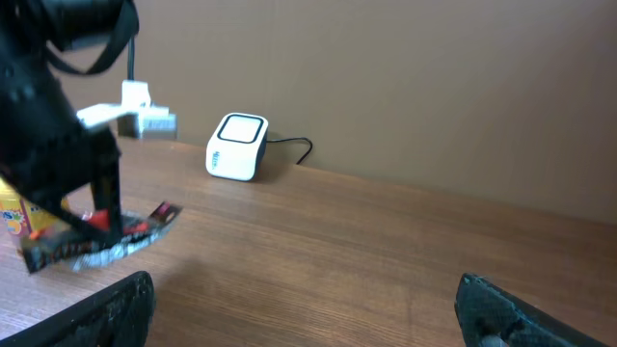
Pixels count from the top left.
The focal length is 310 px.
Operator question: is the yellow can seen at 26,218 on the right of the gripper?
no
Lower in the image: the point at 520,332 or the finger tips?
the point at 520,332
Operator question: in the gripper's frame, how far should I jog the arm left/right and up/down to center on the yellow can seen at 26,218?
left: 28.9 cm / down: 10.5 cm
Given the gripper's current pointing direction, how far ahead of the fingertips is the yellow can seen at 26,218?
19.7 cm
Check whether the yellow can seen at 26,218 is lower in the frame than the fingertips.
no
